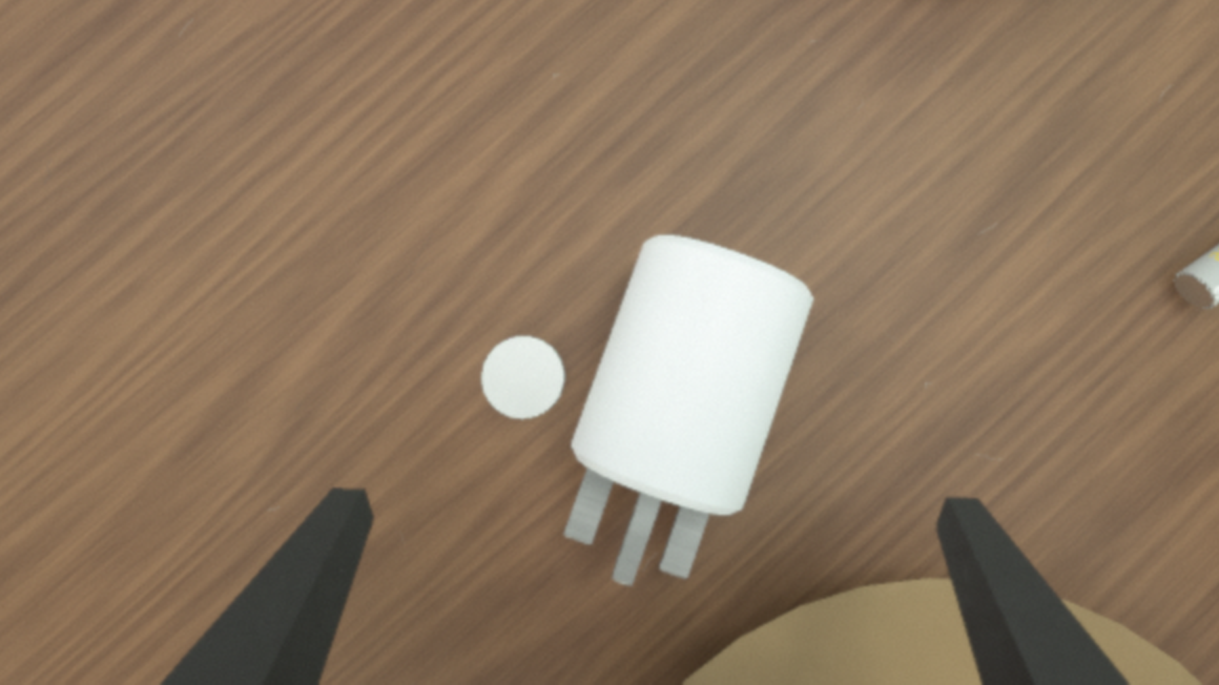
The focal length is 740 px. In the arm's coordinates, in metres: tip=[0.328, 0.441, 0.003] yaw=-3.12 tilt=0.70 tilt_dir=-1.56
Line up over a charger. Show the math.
Charger: at (686, 393)
Going straight down, the gripper lands at: (655, 488)
Gap right in the image ≈ 0.005 m
Gap up in the image ≈ 0.018 m
Image right, in the arm's axes = (cos(yaw), sin(yaw)) = (cos(-3.12), sin(-3.12)) = (-1.000, -0.022)
Image up, in the arm's axes = (-sin(yaw), cos(yaw)) = (0.022, -1.000)
Move = gap right * image right + gap up * image up = 0.005 * (-1.000, -0.022) + 0.018 * (0.022, -1.000) = (-0.005, -0.018) m
Goal = tip + move = (0.328, 0.441) + (-0.005, -0.018) = (0.323, 0.423) m
Distance to move = sqrt((-0.005)^2 + (-0.018)^2) = 0.019 m
Lined up to begin with (within 0.02 m)? 0.019 < 0.02, so yes
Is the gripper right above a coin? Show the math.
Coin: at (524, 377)
Going straight down, the gripper lands at: (655, 488)
Gap right in the image ≈ -0.031 m
Gap up in the image ≈ 0.020 m
Image right, in the arm's axes = (cos(yaw), sin(yaw)) = (cos(-3.12), sin(-3.12)) = (-1.000, -0.022)
Image up, in the arm's axes = (-sin(yaw), cos(yaw)) = (0.022, -1.000)
Move = gap right * image right + gap up * image up = -0.031 * (-1.000, -0.022) + 0.020 * (0.022, -1.000) = (0.031, -0.019) m
Goal = tip + move = (0.328, 0.441) + (0.031, -0.019) = (0.359, 0.422) m
Distance to move = sqrt(0.031^2 + (-0.019)^2) = 0.036 m
Lined up (within 0.02 m)? 0.036 >= 0.02, so no
